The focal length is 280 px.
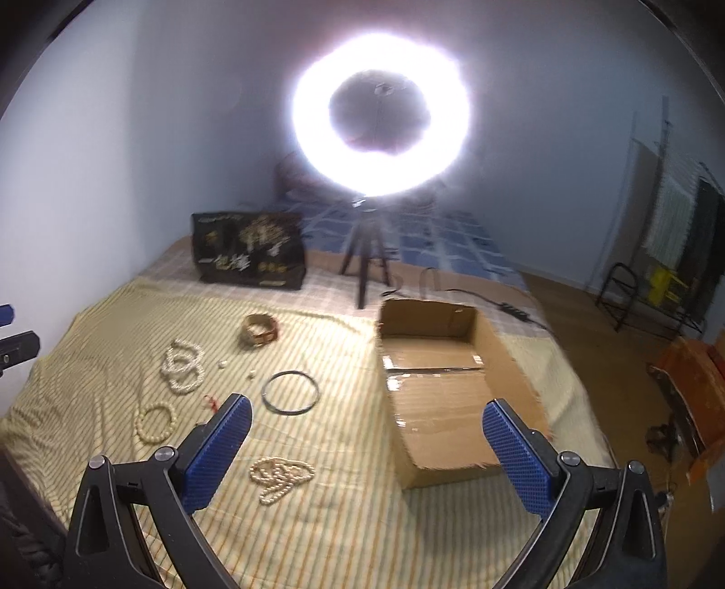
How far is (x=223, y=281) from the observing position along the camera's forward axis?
1.686 feet

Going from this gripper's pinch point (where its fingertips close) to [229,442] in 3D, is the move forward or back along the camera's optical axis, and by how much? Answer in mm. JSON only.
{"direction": "back", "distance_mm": 46}

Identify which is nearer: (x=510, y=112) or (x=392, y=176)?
(x=392, y=176)

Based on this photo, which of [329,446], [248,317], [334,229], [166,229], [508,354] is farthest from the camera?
[334,229]

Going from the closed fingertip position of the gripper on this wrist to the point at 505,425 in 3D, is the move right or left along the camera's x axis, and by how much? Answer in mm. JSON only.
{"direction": "right", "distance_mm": 48}

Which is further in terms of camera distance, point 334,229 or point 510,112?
point 510,112

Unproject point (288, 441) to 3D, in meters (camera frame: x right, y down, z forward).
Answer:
(-0.083, 0.136, 0.273)

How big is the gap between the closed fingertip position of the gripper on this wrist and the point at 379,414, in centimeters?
20.5

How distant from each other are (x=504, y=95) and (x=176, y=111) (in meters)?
1.687

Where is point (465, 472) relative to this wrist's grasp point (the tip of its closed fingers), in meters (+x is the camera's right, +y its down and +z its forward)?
(0.091, 0.108, 0.086)

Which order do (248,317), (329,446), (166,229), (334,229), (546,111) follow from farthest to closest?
(546,111)
(334,229)
(166,229)
(248,317)
(329,446)

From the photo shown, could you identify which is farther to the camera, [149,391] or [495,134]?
[495,134]

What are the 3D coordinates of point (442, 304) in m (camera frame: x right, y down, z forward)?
(0.121, -0.016, 0.423)

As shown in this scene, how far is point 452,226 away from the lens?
3.862ft

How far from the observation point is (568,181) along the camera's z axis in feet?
4.356

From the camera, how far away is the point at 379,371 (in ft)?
1.159

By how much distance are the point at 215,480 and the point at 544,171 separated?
78.90 inches

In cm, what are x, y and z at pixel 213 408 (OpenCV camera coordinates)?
(-18.2, 11.2, 28.6)

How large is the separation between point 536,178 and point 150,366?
2.008 meters

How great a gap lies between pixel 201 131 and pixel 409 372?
2.771 ft

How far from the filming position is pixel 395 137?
15.25 inches

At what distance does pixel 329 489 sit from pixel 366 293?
38.7cm

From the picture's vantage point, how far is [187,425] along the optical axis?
26.0cm

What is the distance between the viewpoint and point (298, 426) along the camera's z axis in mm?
290

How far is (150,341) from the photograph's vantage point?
346 millimetres

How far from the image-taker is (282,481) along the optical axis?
0.232 metres

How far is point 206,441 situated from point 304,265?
48.0 cm
